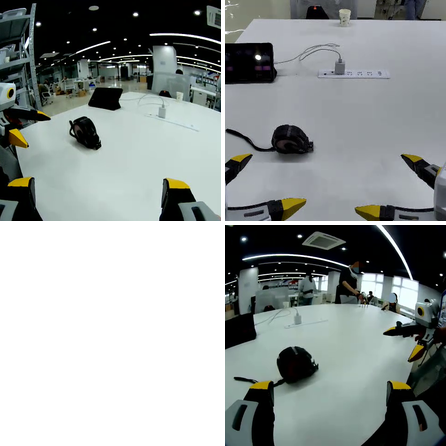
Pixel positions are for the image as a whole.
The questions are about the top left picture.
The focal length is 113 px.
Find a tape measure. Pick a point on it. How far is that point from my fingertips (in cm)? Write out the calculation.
Where the fingertips would meet: pixel (102, 175), depth ≈ 12.5 cm
Tape measure: pixel (85, 131), depth ≈ 32.6 cm
Forward = object depth − fingertip depth = 32.6 − 12.5 = 20.1 cm
Right of the fingertips ≈ -4.3 cm
Down from the fingertips ≈ -4.0 cm
Distance = √(forward² + right² + down²) = √(20.1² + (-4.3)² + (-4.0)²) = 20.9 cm
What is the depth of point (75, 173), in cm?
25.5
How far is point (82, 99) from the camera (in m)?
3.955
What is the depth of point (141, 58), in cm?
475.5
